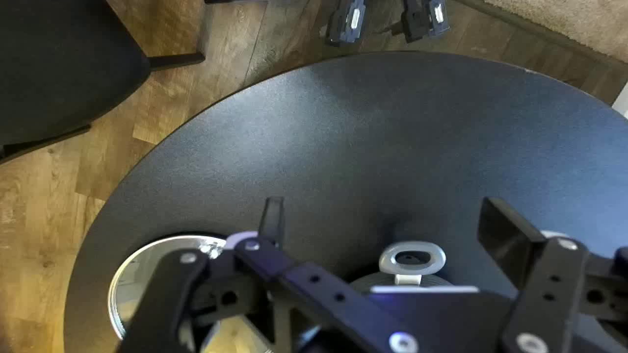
The spot at pixel (279,150) — depth? Answer in a sentence.
Answer:
The image puts the spot at pixel (279,150) at a depth of 46.7cm.
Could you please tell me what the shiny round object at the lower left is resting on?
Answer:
The shiny round object is on the dark table.
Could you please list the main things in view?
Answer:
Dark table, chair, shiny round object, grey loop-shaped piece, gripper, wooden floor
Please report the distance between the lens and the spot at pixel (15,96). Answer in a sentence.
Answer:
The spot at pixel (15,96) has a depth from the camera of 69.0cm.
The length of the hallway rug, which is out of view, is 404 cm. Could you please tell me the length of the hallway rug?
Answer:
The hallway rug is 404 cm long.
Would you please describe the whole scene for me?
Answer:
The camera looks down on a dark, rounded table standing on a wood-look floor, with a dark chair at the upper left. A shiny round object and a grey loop-shaped piece can be seen near the black gripper at the bottom. Some black items are beyond the table's far edge, and there is a patch of beige flooring at the upper right.
